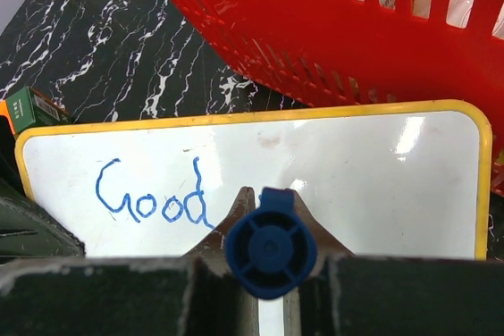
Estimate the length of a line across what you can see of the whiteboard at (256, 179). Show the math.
True span ≈ 29.7 cm
Opposite edges: (22, 179), (488, 179)
Apparent span = 488 - 22 = 466 px
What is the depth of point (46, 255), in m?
0.245
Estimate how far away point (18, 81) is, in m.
0.544
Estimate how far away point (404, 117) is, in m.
0.180
